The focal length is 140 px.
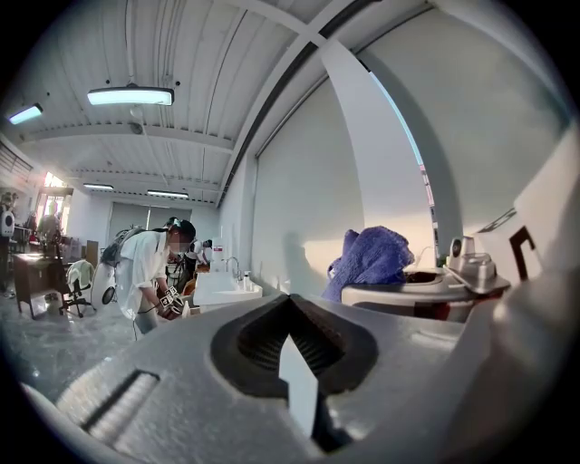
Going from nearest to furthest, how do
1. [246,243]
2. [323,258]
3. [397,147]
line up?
[397,147] < [323,258] < [246,243]

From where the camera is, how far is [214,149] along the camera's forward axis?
6.162 feet

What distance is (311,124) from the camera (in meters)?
1.185

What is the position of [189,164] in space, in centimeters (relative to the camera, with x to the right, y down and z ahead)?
(-187.0, -124.5, 206.4)

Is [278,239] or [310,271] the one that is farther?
[278,239]

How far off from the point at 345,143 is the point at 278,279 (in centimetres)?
142.1

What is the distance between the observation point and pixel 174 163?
191.1 cm

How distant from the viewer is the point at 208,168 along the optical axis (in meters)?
2.299

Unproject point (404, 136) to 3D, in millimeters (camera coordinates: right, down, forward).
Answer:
(473, -393, 398)

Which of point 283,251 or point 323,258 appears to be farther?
point 283,251

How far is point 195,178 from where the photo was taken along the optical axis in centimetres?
247.8

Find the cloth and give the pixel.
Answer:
[371,256]

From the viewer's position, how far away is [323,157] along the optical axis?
1.058 metres

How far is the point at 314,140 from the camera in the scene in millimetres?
1148

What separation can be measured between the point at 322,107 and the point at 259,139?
1.034 meters

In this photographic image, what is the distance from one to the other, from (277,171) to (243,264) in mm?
1422

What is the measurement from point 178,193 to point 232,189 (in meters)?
1.653

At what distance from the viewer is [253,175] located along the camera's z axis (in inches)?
84.57
